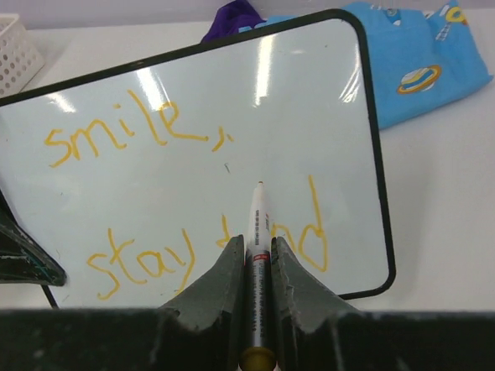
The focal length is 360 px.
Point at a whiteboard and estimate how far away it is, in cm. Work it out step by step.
Location: (129, 151)
Edge pixels: (32, 236), (379, 144)
Size in pixels = √((379 - 32)² + (236 - 144)²) = 359 px
Actual size ≈ 29.1 cm
Distance = focal length × actual size / size in pixels = 360 × 29.1 / 359 = 29.2 cm
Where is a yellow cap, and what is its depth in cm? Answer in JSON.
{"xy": [257, 361], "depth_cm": 8.3}
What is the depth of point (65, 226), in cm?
30.1
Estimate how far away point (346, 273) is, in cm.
29.7
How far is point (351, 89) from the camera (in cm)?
24.3
